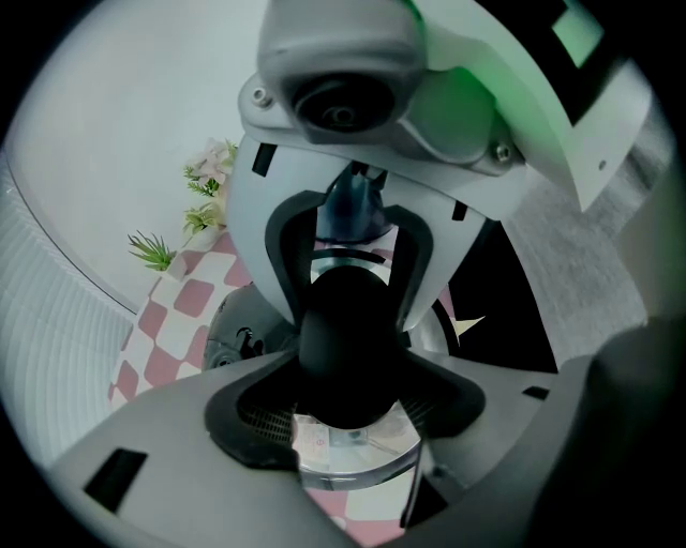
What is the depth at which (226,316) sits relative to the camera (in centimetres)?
11.0

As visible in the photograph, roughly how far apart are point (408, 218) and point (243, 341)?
0.127 meters

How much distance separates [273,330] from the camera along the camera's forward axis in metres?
0.107

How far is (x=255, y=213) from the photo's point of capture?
7.1cm

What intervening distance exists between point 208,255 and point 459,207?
40.9 cm

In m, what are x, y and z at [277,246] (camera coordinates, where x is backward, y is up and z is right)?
(-0.084, 0.014, -0.036)

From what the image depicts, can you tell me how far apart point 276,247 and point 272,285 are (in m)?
0.028

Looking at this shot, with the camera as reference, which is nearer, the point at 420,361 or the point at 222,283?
the point at 420,361

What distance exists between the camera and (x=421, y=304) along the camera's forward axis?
0.103 m

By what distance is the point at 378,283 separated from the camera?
106 millimetres

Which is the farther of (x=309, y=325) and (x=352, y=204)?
(x=352, y=204)

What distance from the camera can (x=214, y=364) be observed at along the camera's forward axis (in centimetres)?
8.2

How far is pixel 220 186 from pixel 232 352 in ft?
1.122

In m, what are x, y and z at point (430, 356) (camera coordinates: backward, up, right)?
(-0.069, -0.042, 0.043)

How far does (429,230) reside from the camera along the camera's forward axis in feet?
0.240

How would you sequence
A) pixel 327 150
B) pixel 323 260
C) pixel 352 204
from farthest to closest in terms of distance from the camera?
pixel 352 204 > pixel 323 260 > pixel 327 150

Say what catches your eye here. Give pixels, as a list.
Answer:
- steel lid [354,461]

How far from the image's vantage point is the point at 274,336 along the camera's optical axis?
105 mm
